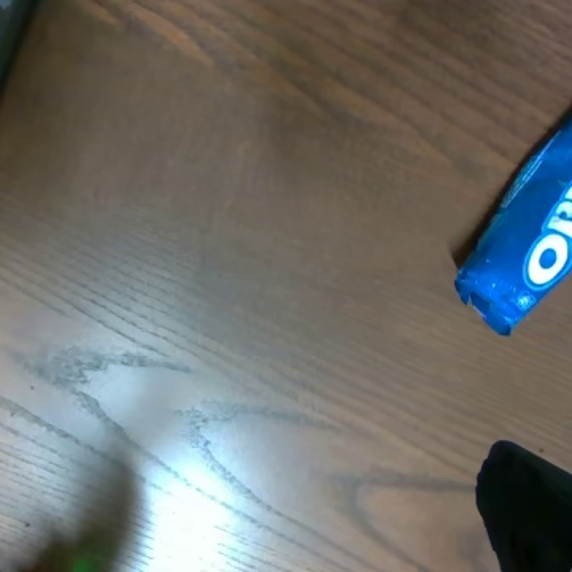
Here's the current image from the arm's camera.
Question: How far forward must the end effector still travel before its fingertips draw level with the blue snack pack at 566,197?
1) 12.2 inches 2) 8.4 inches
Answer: 2) 8.4 inches

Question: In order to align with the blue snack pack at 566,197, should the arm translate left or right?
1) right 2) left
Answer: 1) right

